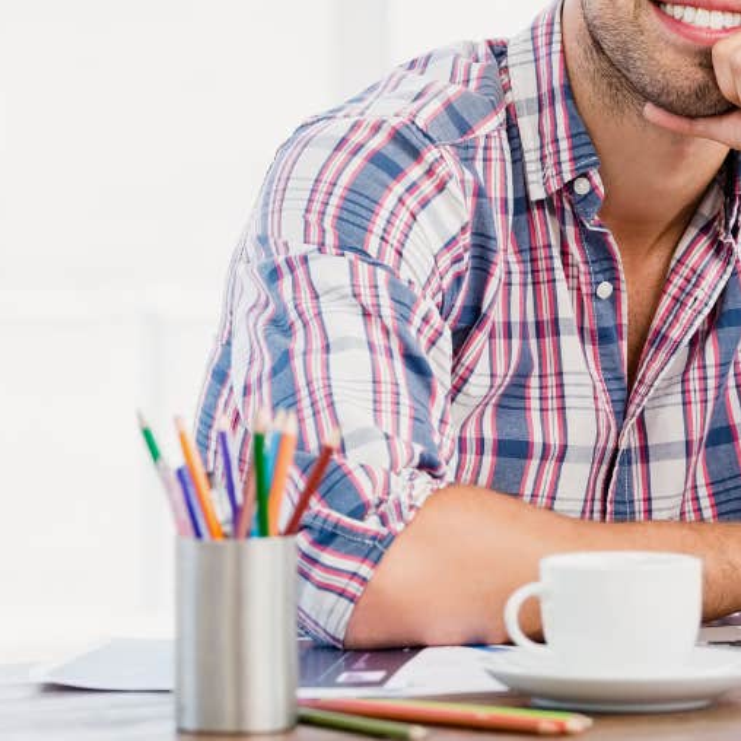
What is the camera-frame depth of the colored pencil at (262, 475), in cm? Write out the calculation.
Opposite edges: (262, 425), (260, 537)
Physical size parallel to the image plane: about 5.8 cm
Apparent size = sqrt((262 - 260)^2 + (537 - 425)^2) = 112 px
Focal length: about 4660 px
Depth = focal length * physical size / apparent size = 4660 * 5.8 / 112 = 241.3 cm
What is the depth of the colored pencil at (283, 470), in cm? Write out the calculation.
Opposite edges: (291, 420), (273, 534)
Physical size parallel to the image plane: about 6.0 cm
Apparent size = sqrt((291 - 273)^2 + (534 - 420)^2) = 115 px
Depth = focal length * physical size / apparent size = 4660 * 6.0 / 115 = 243.1 cm
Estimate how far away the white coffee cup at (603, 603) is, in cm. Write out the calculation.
Opposite edges: (503, 613), (702, 612)
Physical size parallel to the image plane: about 10.6 cm
Apparent size = sqrt((702 - 503)^2 + (613 - 612)^2) = 199 px
Depth = focal length * physical size / apparent size = 4660 * 10.6 / 199 = 248.2 cm
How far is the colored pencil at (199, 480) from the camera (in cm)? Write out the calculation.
Opposite edges: (180, 419), (217, 540)
Physical size parallel to the image plane: about 6.6 cm
Apparent size = sqrt((217 - 180)^2 + (540 - 419)^2) = 127 px
Depth = focal length * physical size / apparent size = 4660 * 6.6 / 127 = 242.2 cm
